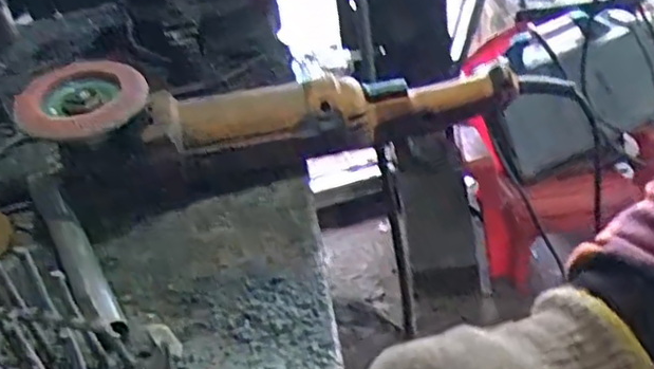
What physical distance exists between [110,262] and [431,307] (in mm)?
1261

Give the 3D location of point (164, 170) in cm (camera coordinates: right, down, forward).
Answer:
(-12.4, -1.1, 55.3)

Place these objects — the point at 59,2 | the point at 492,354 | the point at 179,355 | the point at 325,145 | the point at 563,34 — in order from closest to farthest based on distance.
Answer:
1. the point at 492,354
2. the point at 179,355
3. the point at 325,145
4. the point at 59,2
5. the point at 563,34

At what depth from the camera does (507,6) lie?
1784 millimetres

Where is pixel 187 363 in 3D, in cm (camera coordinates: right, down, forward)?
(-8.3, 10.7, 43.3)

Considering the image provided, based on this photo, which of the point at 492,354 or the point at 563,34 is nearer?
the point at 492,354

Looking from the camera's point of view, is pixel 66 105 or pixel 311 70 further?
pixel 311 70

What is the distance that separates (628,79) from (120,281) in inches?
54.43

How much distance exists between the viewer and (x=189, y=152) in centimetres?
55.0

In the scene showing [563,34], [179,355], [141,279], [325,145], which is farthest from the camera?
[563,34]

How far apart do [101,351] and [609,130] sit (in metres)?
1.45

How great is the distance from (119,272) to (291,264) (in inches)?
4.95

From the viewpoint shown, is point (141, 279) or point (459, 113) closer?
point (141, 279)

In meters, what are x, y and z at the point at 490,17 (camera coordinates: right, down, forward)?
(0.409, -0.417, 1.794)

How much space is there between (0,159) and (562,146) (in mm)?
1252

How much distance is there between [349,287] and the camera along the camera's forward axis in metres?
1.70

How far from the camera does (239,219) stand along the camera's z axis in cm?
54.4

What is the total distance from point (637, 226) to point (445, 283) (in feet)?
4.68

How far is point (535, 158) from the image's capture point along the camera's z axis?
1604 mm

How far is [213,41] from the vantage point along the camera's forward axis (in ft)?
2.56

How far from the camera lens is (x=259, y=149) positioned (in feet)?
1.86

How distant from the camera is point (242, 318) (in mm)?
456

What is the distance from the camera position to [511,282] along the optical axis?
1.71 metres
